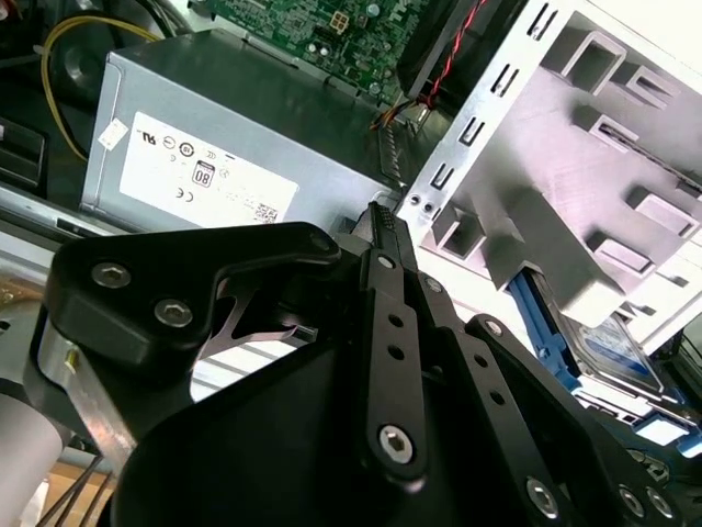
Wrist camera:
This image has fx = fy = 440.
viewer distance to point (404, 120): 320mm
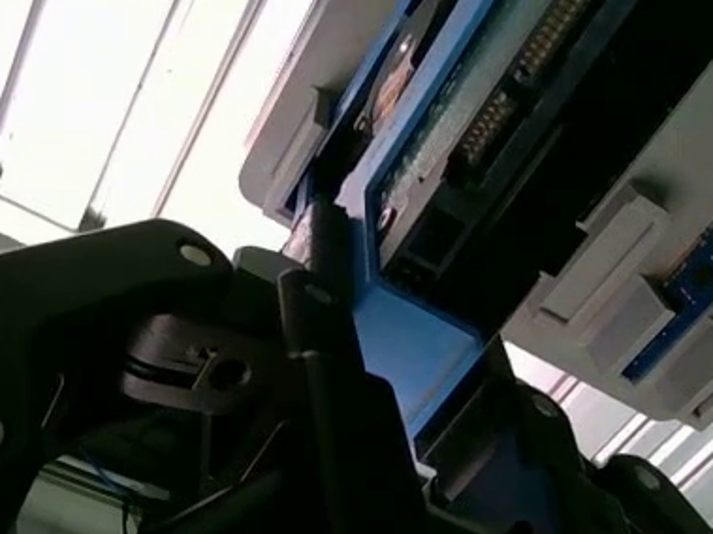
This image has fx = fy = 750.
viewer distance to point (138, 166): 269mm
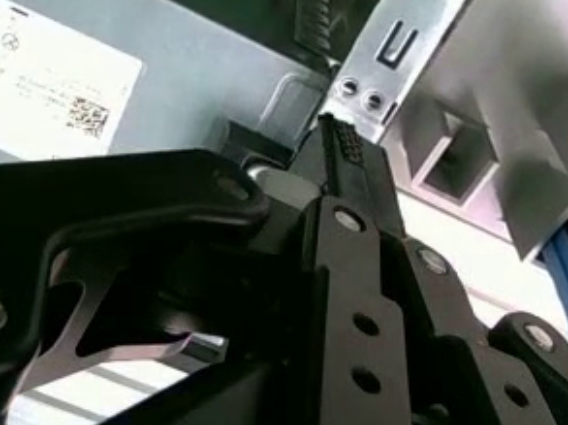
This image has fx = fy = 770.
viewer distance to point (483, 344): 109mm
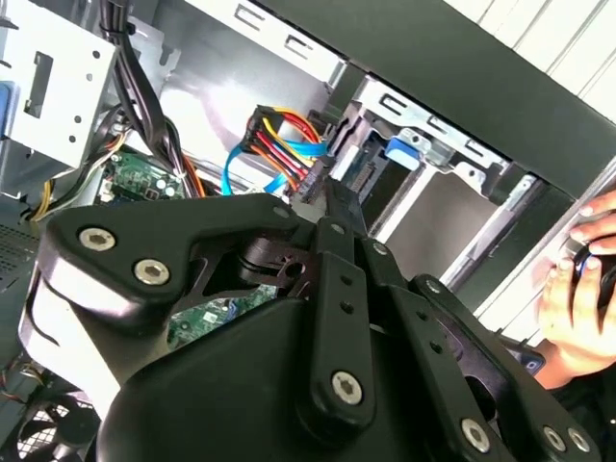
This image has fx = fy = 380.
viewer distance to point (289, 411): 64mm
